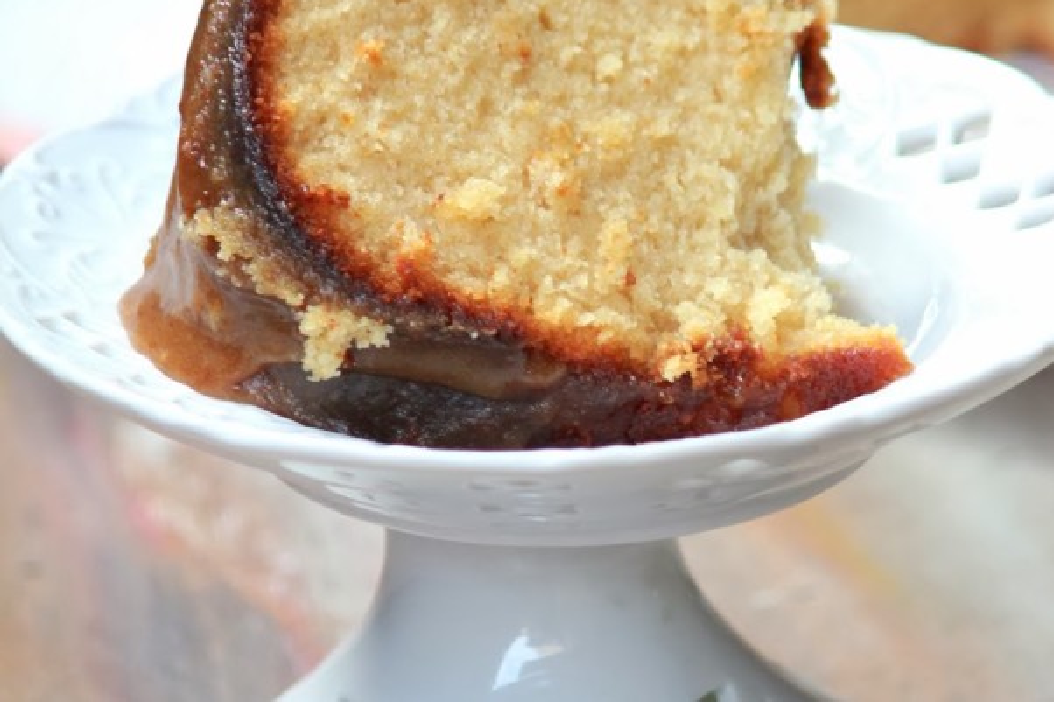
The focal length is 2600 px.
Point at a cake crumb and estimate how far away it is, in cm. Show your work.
Position in the image: (337, 338)
Edge pixels: (302, 358), (384, 322)
Span in pixels = √((384 − 302)² + (358 − 322)²) = 90 px
Real span ≈ 1.2 cm
Distance = focal length × real span ÷ span in pixels = 2600 × 1.2 ÷ 90 = 34.7 cm
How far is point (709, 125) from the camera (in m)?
0.389
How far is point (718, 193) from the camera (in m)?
0.385
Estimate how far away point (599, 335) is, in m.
0.359
